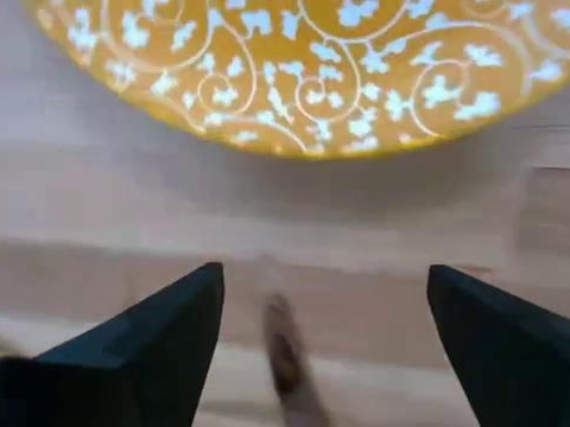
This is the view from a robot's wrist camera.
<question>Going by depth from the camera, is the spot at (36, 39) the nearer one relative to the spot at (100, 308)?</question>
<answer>yes</answer>
